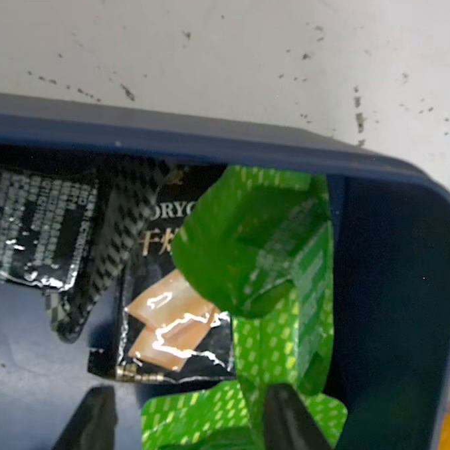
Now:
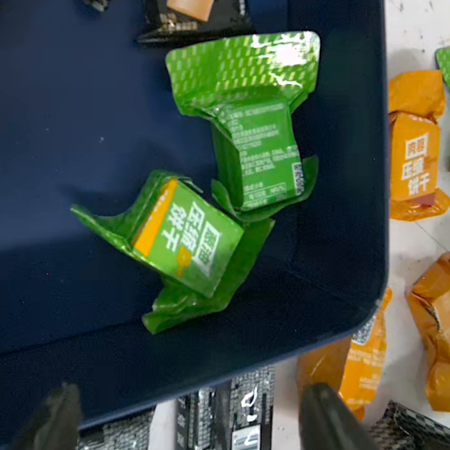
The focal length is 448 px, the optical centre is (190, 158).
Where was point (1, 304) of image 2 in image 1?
out of view
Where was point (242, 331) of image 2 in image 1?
out of view
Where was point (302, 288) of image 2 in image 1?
out of view
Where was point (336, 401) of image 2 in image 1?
on the gripper
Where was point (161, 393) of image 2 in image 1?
out of view
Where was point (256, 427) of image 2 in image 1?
out of view
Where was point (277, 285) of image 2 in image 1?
out of view
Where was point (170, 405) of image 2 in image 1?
out of view
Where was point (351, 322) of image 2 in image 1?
out of view
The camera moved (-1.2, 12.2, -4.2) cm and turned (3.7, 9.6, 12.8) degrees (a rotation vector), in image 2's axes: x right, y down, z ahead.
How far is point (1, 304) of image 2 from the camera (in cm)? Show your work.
Same point in image 1: out of view, so can't triangulate
Estimated depth ≈ 16.8 cm
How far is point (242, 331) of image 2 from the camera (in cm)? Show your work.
Same point in image 1: out of view, so can't triangulate
Estimated depth ≈ 17.0 cm
